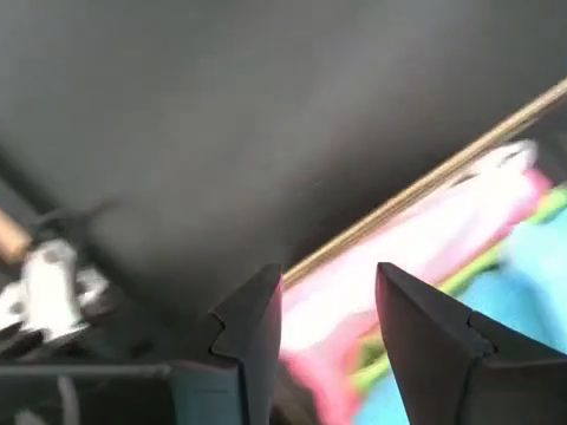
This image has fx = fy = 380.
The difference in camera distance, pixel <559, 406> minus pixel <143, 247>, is -9.3 in.
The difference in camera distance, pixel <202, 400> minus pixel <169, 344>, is -9.3 in.
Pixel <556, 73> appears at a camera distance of 8.8 in.
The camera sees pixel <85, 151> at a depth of 10.8 in.
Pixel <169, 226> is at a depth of 10.7 in.
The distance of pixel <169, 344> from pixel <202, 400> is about 10.1 in.
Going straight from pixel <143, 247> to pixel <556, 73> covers 11.5 in.
